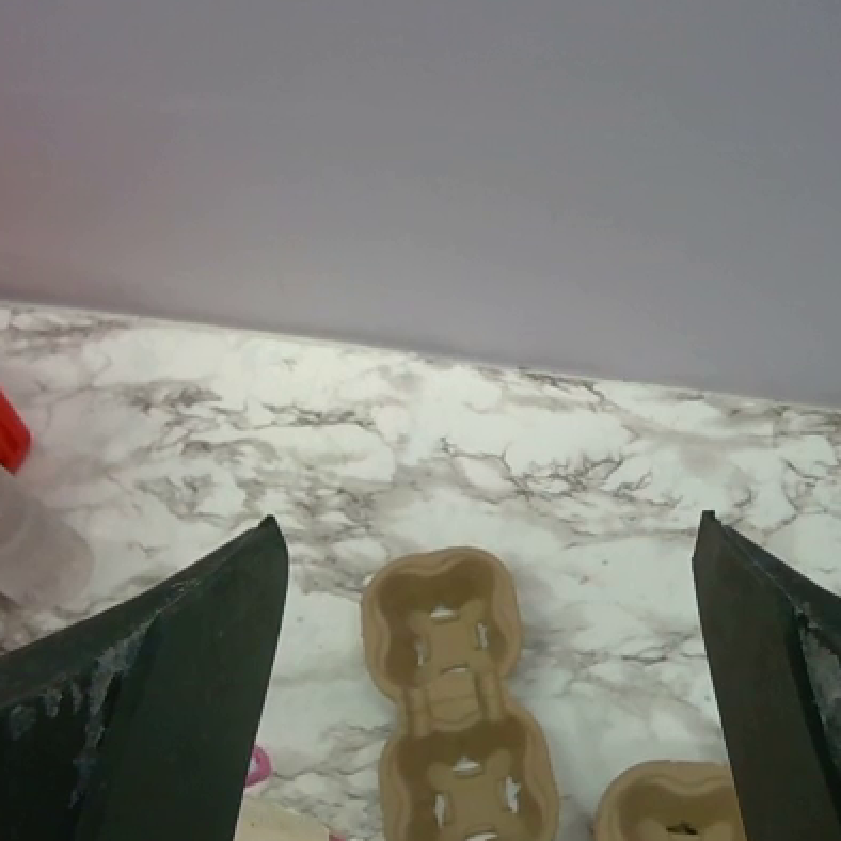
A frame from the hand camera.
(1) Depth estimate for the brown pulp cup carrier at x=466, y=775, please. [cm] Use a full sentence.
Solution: The photo places the brown pulp cup carrier at x=466, y=775 at a depth of 54.4cm.
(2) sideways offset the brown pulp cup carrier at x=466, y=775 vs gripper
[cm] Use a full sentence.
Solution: Laterally, the brown pulp cup carrier at x=466, y=775 lies away from the gripper tips by 3.0cm left.
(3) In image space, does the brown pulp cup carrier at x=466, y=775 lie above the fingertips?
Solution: No.
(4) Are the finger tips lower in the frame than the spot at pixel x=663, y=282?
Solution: Yes.
